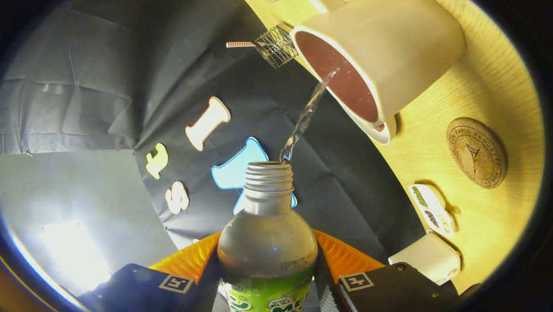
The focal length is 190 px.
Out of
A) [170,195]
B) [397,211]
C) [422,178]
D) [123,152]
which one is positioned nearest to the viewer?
[422,178]

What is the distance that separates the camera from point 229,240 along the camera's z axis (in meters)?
0.099

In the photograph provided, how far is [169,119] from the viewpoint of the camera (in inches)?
39.66

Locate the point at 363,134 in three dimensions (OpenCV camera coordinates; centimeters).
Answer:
(28.4, -8.0, 57.0)

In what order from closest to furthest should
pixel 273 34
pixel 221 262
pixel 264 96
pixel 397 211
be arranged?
pixel 221 262, pixel 273 34, pixel 397 211, pixel 264 96

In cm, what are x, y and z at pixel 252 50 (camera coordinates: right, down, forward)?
(-10.8, -57.2, 76.8)

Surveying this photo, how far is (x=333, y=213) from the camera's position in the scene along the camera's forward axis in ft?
1.964

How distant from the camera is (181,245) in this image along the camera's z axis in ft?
3.199

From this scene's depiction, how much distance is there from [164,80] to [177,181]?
2.126 ft

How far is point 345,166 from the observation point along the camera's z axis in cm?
59.1

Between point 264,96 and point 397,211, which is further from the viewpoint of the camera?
point 264,96

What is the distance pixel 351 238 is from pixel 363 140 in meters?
0.381

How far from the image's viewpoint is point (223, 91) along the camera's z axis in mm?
825

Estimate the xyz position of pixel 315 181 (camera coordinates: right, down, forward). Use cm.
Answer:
(13.3, 10.0, 63.2)

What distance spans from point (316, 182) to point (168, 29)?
958mm

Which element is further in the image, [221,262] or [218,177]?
[218,177]

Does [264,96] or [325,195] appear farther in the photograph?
[264,96]

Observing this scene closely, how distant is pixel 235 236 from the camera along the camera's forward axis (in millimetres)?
98

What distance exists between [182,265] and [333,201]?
0.586 m

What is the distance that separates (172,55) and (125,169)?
43.28 inches

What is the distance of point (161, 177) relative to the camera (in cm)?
105.0

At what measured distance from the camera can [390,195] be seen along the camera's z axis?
527 mm

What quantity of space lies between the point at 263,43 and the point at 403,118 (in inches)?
13.30
